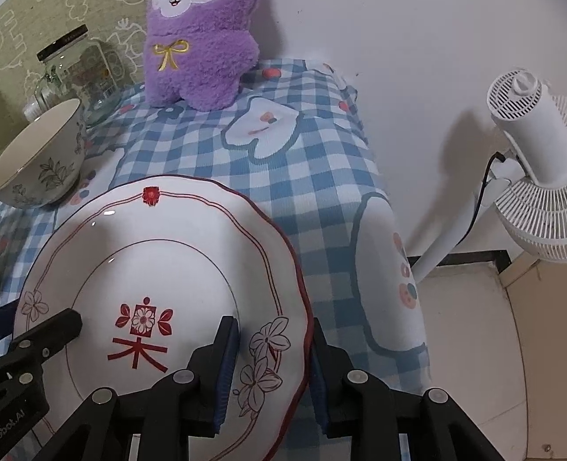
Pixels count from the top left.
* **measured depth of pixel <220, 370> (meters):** 0.08
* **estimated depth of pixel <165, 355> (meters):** 0.12
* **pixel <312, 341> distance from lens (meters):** 0.09
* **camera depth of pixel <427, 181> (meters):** 0.54
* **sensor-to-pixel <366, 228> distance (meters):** 0.16
